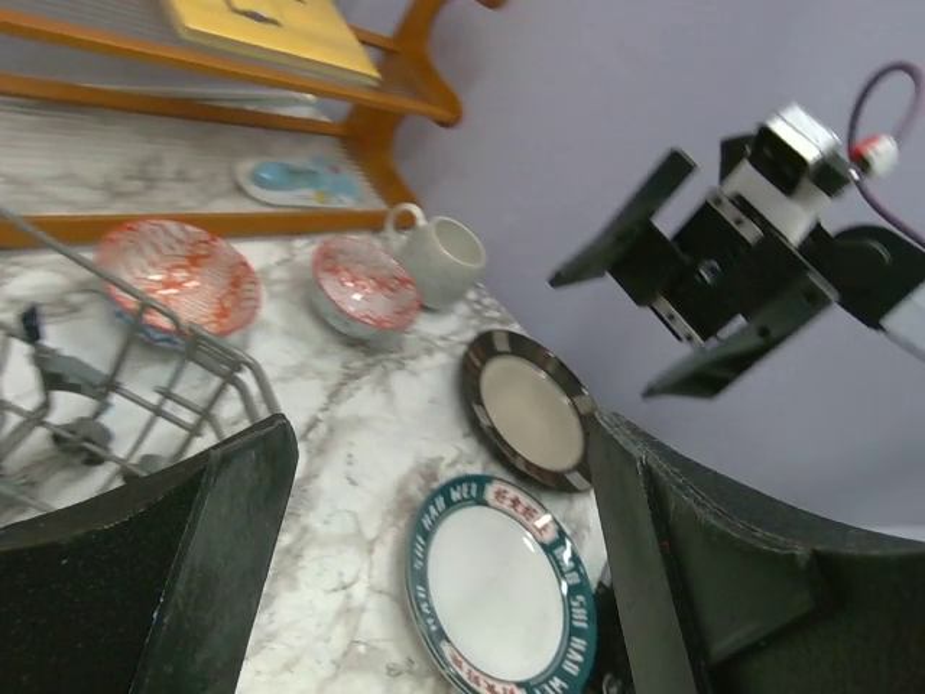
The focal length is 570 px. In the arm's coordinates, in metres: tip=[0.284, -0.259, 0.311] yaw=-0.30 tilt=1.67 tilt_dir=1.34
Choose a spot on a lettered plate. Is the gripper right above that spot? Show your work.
Lettered plate: at (496, 577)
Going straight down, the gripper lands: below the picture
Error right in the picture ≈ 0.238 m
Error up in the picture ≈ 0.132 m
Picture right, in the arm's axes = (cos(yaw), sin(yaw)) = (cos(-0.30), sin(-0.30)) = (0.955, -0.296)
Picture up, in the arm's axes = (-sin(yaw), cos(yaw)) = (0.296, 0.955)
Move = error right × picture right + error up × picture up = 0.238 × (0.955, -0.296) + 0.132 × (0.296, 0.955) = (0.266, 0.056) m
Goal = tip + move = (0.284, -0.259) + (0.266, 0.056) = (0.550, -0.203) m
Distance to move = √(0.266² + 0.056²) = 0.272 m
Lined up (within 0.02 m)? 0.272 ≥ 0.02, so no
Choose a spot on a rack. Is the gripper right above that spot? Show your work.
Rack: at (126, 29)
Going straight down, the gripper lands: below the picture
Error right in the picture ≈ -0.202 m
Error up in the picture ≈ 0.372 m
Picture right, in the arm's axes = (cos(yaw), sin(yaw)) = (cos(-0.30), sin(-0.30)) = (0.955, -0.296)
Picture up, in the arm's axes = (-sin(yaw), cos(yaw)) = (0.296, 0.955)
Move = error right × picture right + error up × picture up = -0.202 × (0.955, -0.296) + 0.372 × (0.296, 0.955) = (-0.083, 0.415) m
Goal = tip + move = (0.284, -0.259) + (-0.083, 0.415) = (0.201, 0.156) m
Distance to move = √((-0.083)² + 0.415²) = 0.423 m
Lined up (within 0.02 m)? 0.423 ≥ 0.02, so no
